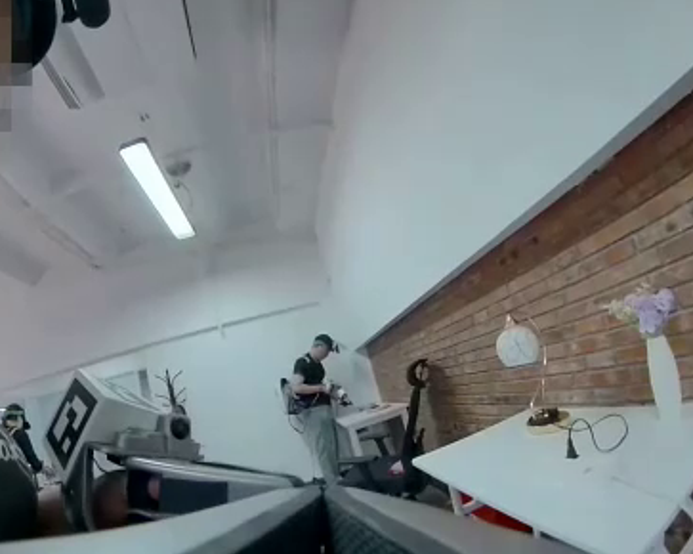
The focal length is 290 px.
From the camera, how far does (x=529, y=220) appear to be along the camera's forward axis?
3.368 ft

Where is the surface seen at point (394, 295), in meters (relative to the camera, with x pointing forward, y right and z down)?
(1.974, 0.327, 0.118)

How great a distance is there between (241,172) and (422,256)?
2.059m

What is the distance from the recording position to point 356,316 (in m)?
2.914

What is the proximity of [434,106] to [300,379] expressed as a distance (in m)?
2.488

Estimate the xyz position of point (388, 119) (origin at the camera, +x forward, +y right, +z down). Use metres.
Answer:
(1.608, 0.240, -0.895)

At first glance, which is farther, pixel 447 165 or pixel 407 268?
pixel 407 268

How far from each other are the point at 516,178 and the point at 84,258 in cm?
439.7

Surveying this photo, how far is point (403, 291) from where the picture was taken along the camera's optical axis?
1.837 meters

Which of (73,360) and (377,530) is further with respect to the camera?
(73,360)

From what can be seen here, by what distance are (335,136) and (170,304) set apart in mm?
2624

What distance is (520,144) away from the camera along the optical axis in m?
0.854

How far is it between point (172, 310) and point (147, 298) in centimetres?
39.1

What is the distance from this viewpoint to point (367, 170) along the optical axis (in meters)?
2.011

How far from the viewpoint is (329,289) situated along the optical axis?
360.8 cm

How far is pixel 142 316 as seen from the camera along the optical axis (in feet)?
9.979

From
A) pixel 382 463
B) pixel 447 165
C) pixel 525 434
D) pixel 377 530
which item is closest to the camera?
pixel 377 530

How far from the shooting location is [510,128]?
876 millimetres

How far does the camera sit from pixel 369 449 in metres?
2.099

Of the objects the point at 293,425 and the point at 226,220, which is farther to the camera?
the point at 226,220

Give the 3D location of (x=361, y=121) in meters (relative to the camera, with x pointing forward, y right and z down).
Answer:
(1.923, 0.111, -1.053)

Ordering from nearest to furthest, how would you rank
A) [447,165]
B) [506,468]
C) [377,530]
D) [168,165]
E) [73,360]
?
[377,530], [506,468], [447,165], [168,165], [73,360]

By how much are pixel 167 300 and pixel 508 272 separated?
3.525 metres
